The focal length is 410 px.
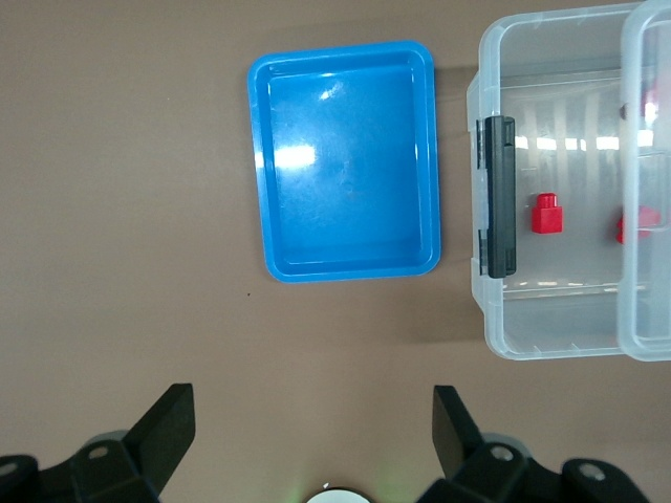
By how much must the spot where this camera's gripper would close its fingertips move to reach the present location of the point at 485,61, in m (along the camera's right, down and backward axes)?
(0.168, -0.271, -0.268)

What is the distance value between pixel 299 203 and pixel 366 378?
307 mm

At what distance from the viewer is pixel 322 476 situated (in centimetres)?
70.8

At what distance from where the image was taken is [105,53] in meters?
0.606

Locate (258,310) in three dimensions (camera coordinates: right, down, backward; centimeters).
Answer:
(-13.1, 8.9, -66.3)

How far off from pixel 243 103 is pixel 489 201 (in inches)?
15.22

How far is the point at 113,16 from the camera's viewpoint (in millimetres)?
597

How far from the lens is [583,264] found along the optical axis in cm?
62.7

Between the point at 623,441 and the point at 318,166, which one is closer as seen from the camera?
the point at 318,166

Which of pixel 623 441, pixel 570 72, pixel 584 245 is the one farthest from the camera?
pixel 623 441

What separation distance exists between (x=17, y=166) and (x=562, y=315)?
2.837 ft

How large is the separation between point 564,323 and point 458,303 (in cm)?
15.2

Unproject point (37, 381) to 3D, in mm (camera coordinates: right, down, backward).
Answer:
(-524, 219, -699)

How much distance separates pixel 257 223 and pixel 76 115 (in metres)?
0.325

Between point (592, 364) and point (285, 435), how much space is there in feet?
1.718

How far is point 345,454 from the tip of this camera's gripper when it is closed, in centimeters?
60.4

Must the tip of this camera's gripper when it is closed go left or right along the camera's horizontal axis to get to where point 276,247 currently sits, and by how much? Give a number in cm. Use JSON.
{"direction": "left", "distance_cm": 8.6}

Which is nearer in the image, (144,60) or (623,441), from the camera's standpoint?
(144,60)

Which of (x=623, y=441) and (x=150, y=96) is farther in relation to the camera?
(x=623, y=441)

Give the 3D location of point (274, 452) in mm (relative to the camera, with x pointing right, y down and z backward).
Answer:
(-113, 342, -704)

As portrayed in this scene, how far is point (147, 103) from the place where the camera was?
0.615 meters

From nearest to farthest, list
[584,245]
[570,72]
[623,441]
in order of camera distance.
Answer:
1. [570,72]
2. [584,245]
3. [623,441]

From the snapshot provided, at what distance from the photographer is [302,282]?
2.066ft

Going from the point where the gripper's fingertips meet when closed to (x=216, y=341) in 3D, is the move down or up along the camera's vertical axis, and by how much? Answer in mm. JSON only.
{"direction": "down", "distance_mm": 79}

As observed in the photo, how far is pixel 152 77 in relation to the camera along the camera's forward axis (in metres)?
0.609

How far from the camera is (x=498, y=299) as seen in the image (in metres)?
0.478

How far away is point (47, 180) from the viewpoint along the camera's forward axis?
0.641 m
